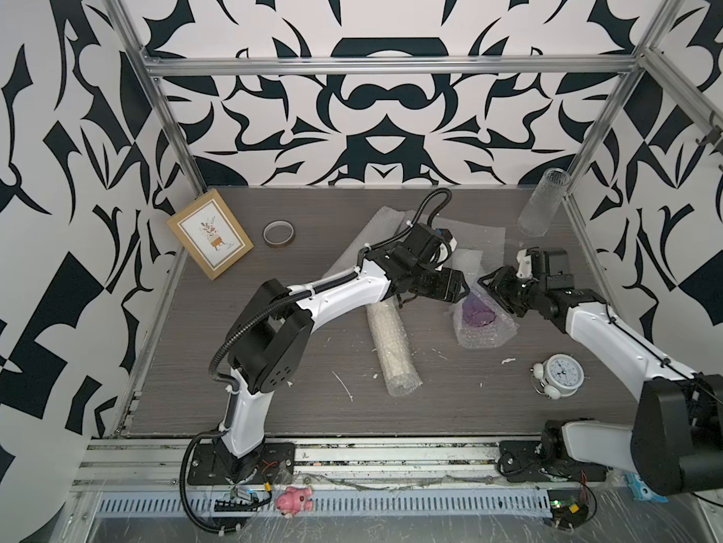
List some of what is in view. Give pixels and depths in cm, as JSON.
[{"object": "clear glass vase", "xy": [537, 214], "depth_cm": 109.0}, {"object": "white alarm clock", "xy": [561, 375], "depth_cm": 82.6}]
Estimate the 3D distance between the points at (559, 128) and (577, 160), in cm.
13.1
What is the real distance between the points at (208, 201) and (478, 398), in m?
0.790
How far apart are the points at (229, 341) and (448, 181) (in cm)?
97.0
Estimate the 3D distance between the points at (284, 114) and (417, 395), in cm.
78.7
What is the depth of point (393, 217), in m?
1.069
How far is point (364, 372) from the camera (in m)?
0.870
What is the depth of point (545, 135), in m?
1.131
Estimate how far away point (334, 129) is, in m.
1.107
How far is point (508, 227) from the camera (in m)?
1.126
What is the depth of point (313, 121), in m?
1.090
